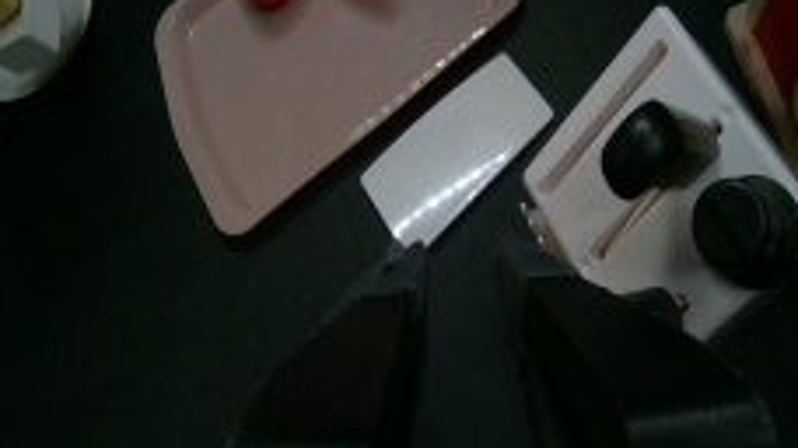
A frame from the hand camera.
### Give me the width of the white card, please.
Width-wise, the white card comes in at 2.2 inches.

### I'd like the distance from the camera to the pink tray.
In camera coordinates, the pink tray has a depth of 14.1 inches.

